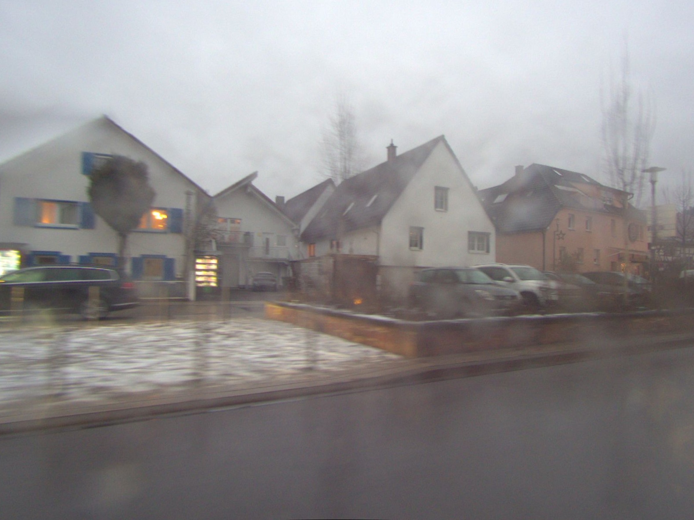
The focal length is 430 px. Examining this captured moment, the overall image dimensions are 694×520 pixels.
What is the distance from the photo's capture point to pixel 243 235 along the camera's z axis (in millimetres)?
35193

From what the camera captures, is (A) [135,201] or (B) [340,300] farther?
(A) [135,201]

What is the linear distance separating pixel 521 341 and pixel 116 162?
1756 cm

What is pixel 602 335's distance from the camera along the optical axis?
8.59m

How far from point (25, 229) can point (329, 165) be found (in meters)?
14.6

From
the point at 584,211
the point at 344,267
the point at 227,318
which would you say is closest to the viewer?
the point at 344,267

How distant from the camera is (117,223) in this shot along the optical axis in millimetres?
17798

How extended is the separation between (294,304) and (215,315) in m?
2.73

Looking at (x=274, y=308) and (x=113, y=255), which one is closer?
(x=274, y=308)

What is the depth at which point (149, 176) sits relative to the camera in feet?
65.3

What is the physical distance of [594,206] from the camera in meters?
37.0

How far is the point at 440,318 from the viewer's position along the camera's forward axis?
703 centimetres

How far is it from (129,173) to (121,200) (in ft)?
4.05

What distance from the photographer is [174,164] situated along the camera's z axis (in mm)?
20228

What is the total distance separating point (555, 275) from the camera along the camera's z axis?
974 centimetres

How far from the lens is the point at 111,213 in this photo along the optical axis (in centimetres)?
1723

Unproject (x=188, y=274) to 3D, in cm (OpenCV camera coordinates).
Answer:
(-759, 68, 2038)

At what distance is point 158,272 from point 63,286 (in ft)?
30.5

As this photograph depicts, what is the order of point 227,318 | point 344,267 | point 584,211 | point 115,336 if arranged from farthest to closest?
1. point 584,211
2. point 227,318
3. point 344,267
4. point 115,336

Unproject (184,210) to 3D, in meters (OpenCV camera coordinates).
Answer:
(-7.84, -2.29, 20.52)

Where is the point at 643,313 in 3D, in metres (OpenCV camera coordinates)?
(6.55, 1.14, 9.52)

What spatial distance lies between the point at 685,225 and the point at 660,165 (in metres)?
10.3

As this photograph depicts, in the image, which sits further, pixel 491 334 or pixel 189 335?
pixel 189 335
